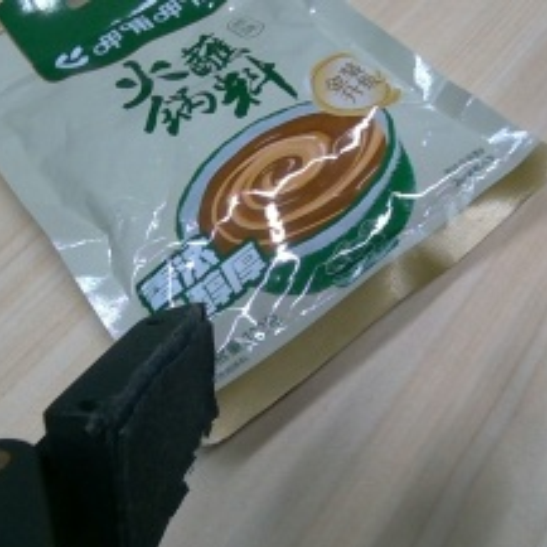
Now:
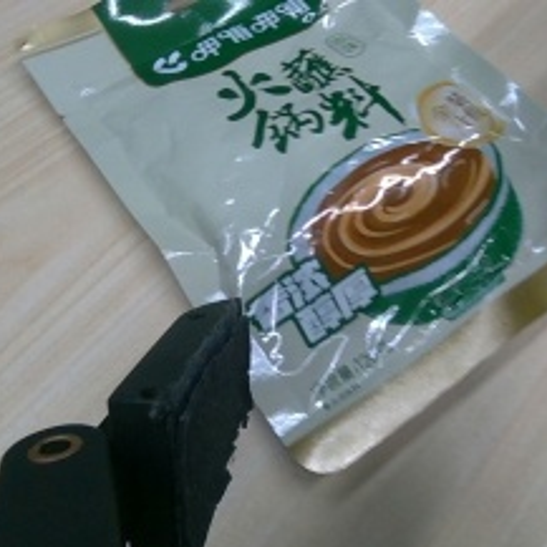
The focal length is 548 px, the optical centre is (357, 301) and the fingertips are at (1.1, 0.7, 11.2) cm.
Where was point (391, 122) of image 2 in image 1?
[284, 97]
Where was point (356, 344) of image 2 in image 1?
[249, 316]
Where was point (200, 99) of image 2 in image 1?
[98, 90]
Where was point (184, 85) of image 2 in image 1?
[83, 78]
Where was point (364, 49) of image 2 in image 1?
[263, 29]
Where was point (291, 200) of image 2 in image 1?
[181, 180]
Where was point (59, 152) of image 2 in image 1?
out of view
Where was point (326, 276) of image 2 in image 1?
[215, 252]
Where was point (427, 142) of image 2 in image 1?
[317, 114]
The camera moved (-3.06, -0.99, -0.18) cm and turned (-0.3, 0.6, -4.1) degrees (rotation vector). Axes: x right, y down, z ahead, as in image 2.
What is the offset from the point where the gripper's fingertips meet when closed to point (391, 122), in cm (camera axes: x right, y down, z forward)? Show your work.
Match in image 1: (284, 97)
Lens distortion: small
Without the rotation = (284, 97) rotated by (0.3, -0.6, 4.1) degrees = (293, 89)
Shift in x = 293 - 391 = -98 px
Pixels from centre = 293 - 357 = -64 px
Depth = (focal length · move right - pixels from centre · move ahead) / shift = (548 · (-3.06) - (-64) · (-0.18)) / (-98) = (-1676.88 - 11.52) / (-98) = -1688.4 / (-98) = 17.2 cm
Right of the camera = (x - centre x) · depth / focal length = (391 - 357) · 17.2 / 548 = 1.1 cm
Down from the camera = (y - centre y) · depth / focal length = (122 - 301) · 17.2 / 548 = -5.6 cm
Offset = (right, down, depth) - fingertips = (1.1, -5.6, 17.2) - (1.1, 0.7, 11.2) = (0.0, -6.3, 6.0) cm
Between the fingers? no
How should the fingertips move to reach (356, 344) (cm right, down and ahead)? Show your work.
Match in image 1: (249, 316)
Lens distortion: small
Without the rotation = (249, 316) rotated by (0.3, -0.6, 4.1) degrees = (242, 305)
Shift in x = 242 - 356 = -114 px
Pixels from centre = 242 - 357 = -115 px
Depth = (focal length · move right - pixels from centre · move ahead) / shift = (548 · (-3.06) - (-115) · (-0.18)) / (-114) = (-1676.88 - 20.7) / (-114) = -1697.58 / (-114) = 14.9 cm
Right of the camera = (x - centre x) · depth / focal length = (356 - 357) · 14.9 / 548 = 0.0 cm
Down from the camera = (y - centre y) · depth / focal length = (344 - 301) · 14.9 / 548 = 1.2 cm
Offset = (right, down, depth) - fingertips = (0.0, 1.2, 14.9) - (1.1, 0.7, 11.2) = (-1.1, 0.5, 3.7) cm
Between the fingers? no
